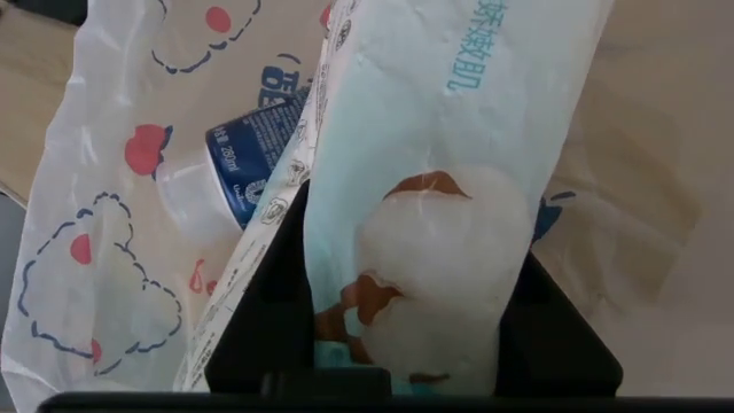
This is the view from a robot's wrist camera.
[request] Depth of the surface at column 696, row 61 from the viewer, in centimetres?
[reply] 20.1cm
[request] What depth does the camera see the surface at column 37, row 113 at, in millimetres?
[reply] 358mm
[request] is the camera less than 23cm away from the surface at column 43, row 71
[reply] no
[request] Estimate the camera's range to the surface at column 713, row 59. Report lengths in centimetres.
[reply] 20.1cm
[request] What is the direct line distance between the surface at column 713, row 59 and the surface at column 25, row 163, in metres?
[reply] 0.492m
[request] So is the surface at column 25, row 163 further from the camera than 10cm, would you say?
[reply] yes
